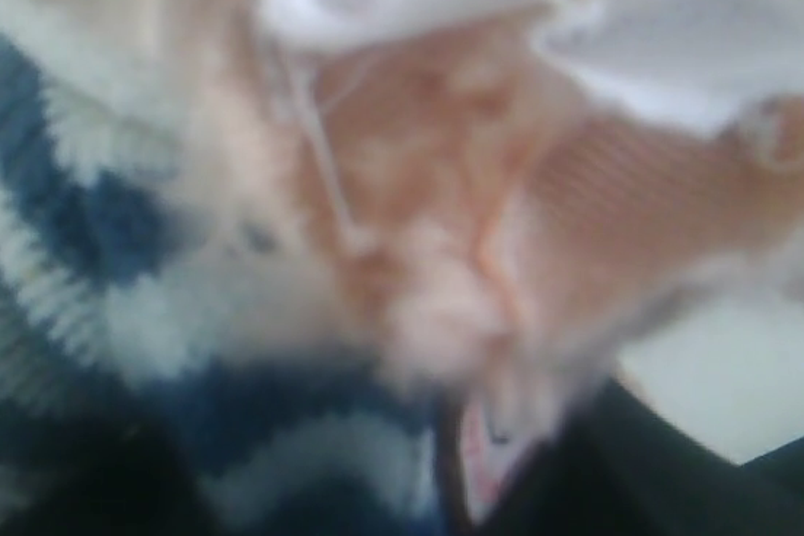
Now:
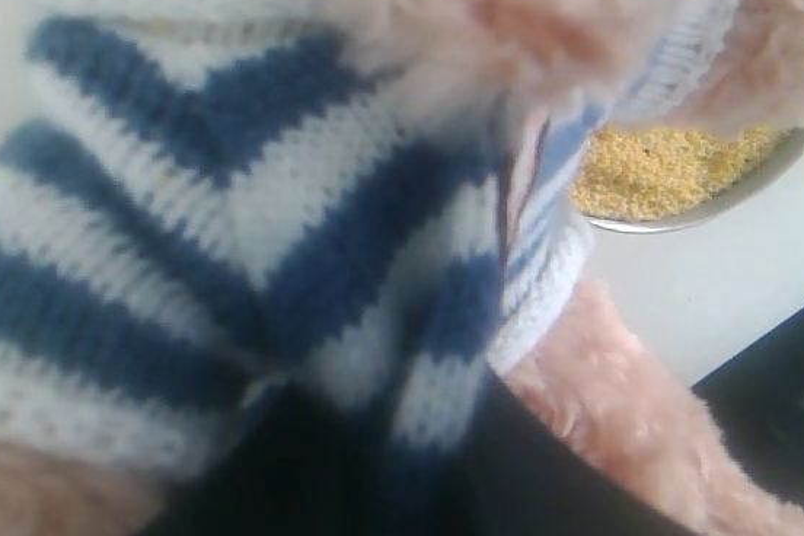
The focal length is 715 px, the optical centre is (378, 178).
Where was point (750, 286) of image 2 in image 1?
out of view
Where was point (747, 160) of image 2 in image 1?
out of view
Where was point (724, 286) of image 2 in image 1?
out of view
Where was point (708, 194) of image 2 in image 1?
out of view
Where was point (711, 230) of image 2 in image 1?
out of view
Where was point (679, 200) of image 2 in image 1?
out of view
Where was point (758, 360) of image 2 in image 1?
out of view
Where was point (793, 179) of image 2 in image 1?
out of view
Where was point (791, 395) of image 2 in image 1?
out of view
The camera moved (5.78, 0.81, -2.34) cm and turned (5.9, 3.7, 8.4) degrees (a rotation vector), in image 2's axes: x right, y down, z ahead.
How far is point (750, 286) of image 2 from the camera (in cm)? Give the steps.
Same point in image 1: out of view, so can't triangulate
Depth ≈ 34.3 cm
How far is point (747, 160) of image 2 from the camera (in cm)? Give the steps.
Same point in image 1: out of view, so can't triangulate
Depth ≈ 24.2 cm
